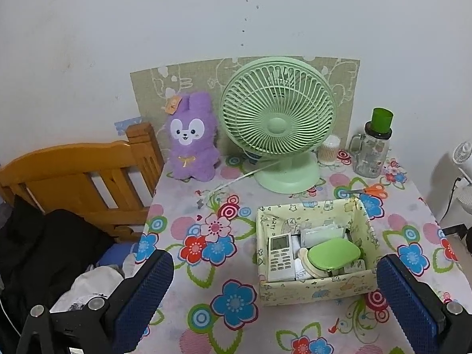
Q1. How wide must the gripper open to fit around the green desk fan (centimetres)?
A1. 21

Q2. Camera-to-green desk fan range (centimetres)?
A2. 40

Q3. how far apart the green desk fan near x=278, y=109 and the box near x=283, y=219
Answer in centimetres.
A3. 20

